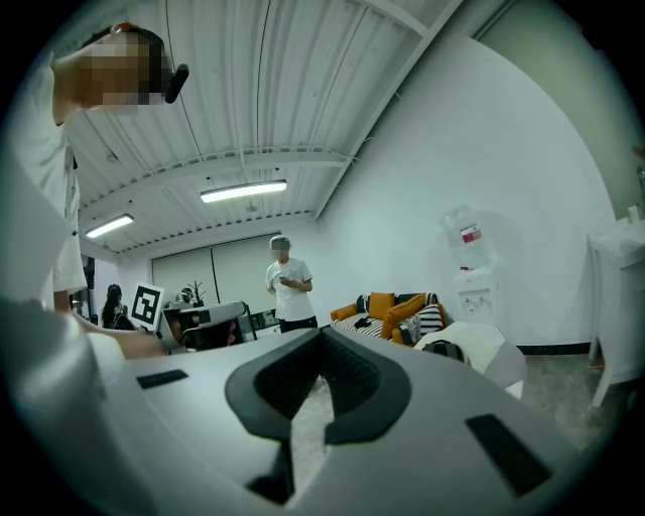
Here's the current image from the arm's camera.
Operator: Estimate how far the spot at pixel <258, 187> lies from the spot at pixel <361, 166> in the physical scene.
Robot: 1.52 m
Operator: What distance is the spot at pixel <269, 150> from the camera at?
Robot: 1.70 m
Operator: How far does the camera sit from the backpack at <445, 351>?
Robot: 0.73 m
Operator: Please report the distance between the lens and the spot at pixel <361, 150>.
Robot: 1.96 m
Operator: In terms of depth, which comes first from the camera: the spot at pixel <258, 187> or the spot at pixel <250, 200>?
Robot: The spot at pixel <258, 187>
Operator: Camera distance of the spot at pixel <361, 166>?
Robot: 2.06 m
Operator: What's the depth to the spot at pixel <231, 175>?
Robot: 1.87 m
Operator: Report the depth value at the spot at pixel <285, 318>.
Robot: 1.39 m
